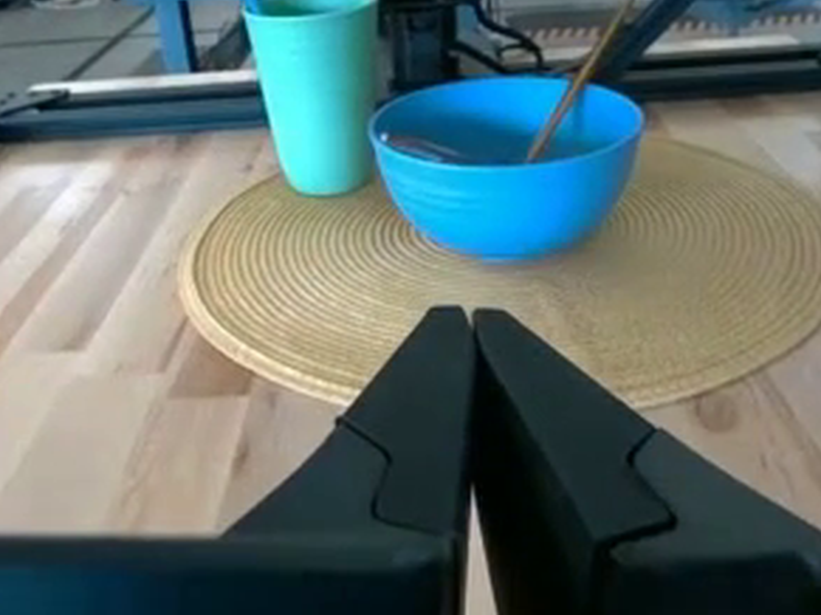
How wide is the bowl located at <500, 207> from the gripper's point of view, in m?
0.132
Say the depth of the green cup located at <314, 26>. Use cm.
55.5
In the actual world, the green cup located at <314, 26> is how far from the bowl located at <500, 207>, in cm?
17.3
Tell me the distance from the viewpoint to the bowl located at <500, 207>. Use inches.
18.5
